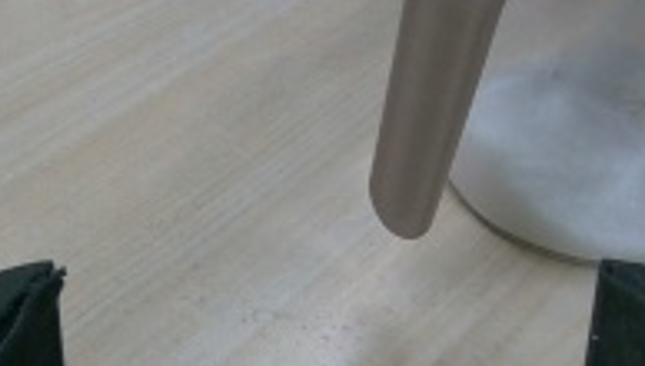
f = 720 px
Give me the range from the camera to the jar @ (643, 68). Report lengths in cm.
17.0
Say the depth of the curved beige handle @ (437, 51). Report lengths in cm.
12.5
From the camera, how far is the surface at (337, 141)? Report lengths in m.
0.204
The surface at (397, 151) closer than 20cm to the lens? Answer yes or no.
Yes.
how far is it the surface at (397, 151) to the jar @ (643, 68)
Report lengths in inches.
2.6
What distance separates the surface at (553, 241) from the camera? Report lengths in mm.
178
